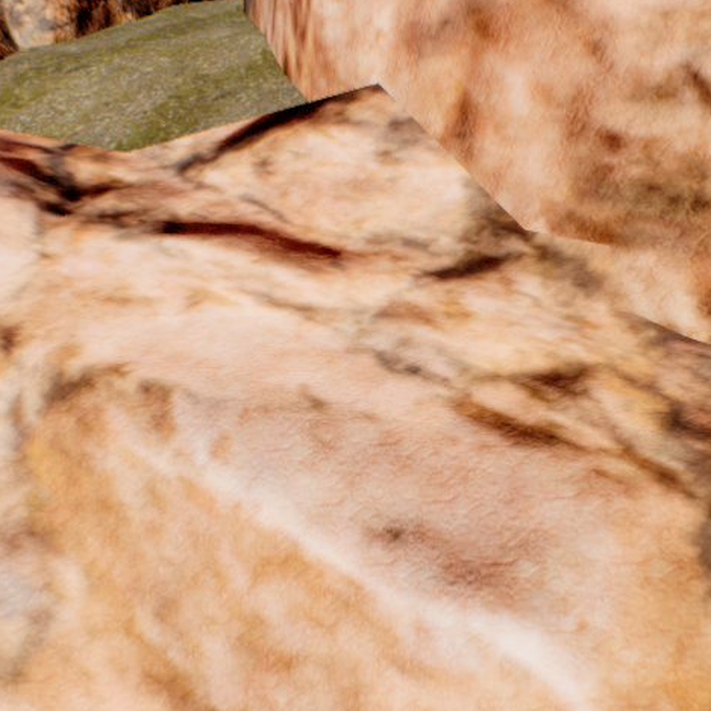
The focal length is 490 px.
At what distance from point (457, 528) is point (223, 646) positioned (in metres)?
1.37

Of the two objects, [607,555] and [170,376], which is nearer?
[607,555]

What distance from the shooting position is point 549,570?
2.15 m

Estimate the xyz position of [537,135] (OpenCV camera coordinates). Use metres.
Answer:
(1.47, -1.75, 3.81)

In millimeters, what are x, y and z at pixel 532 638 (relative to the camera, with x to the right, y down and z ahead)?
(817, 1299, 2127)

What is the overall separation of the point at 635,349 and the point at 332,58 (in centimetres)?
522

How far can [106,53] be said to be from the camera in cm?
920

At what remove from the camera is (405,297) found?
12.0ft

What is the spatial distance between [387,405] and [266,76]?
7188 mm

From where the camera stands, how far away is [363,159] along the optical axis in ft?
15.8

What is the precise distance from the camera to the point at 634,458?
90.1 inches

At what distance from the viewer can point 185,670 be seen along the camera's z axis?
2.58 m

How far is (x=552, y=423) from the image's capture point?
2514 mm

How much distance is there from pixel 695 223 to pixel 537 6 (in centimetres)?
213

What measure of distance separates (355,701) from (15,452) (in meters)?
2.45

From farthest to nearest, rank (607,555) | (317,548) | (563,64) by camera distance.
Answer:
(563,64), (317,548), (607,555)

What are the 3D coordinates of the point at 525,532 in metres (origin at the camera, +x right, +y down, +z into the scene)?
(0.81, 0.84, 2.21)

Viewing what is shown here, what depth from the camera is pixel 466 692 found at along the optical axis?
217cm

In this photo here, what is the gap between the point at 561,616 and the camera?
211cm

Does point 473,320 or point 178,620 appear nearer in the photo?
point 178,620

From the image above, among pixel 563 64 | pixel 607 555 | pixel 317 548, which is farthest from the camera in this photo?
pixel 563 64

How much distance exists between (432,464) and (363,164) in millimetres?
3393

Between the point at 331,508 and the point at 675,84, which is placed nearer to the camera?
the point at 331,508
